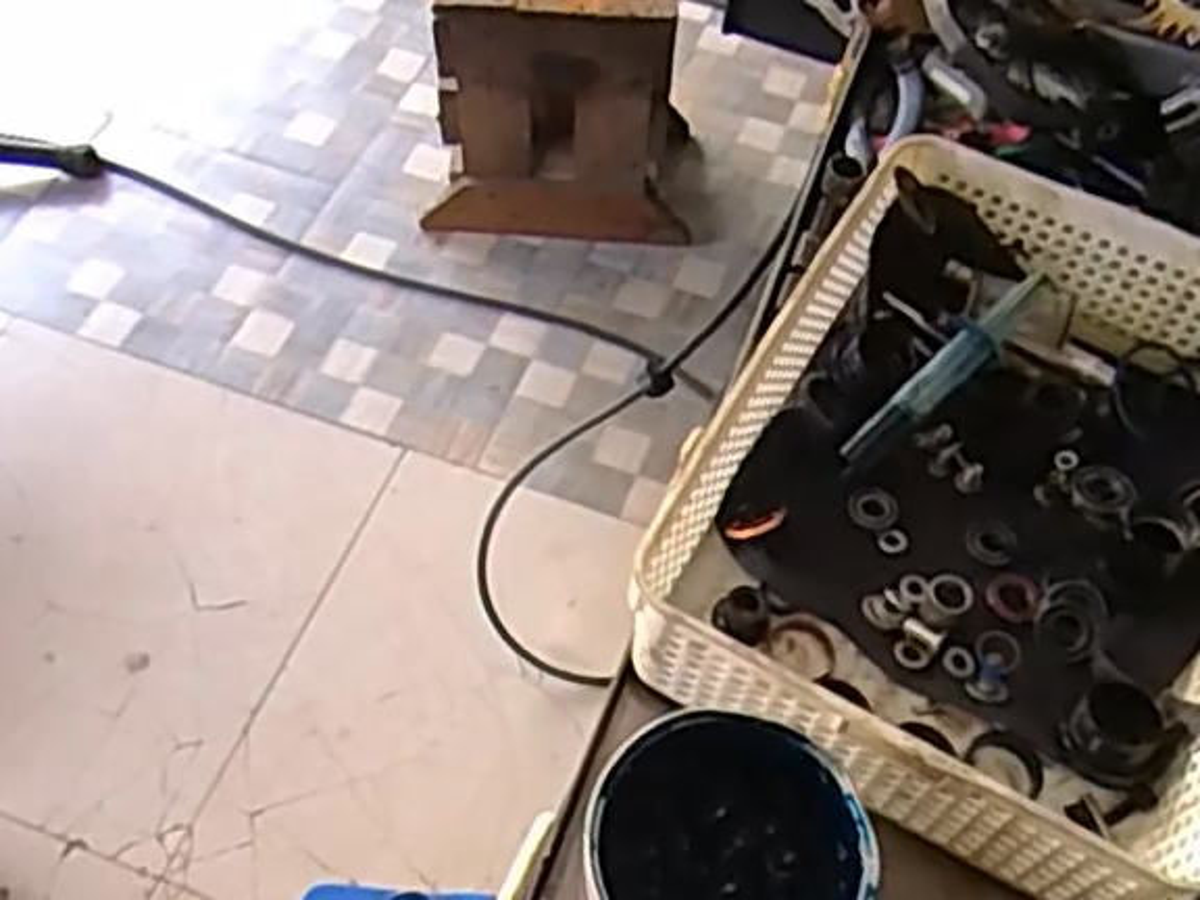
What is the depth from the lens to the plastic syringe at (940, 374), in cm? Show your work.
Edge pixels: (843, 469), (1043, 281)
True size parallel to the image plane ≈ 13.7 cm
Apparent size = √((1043 - 843)² + (469 - 281)²) = 274 px
Focal length ≈ 1280 px
Distance from the camera = focal length · true size / apparent size = 1280 · 13.7 / 274 = 64.0 cm
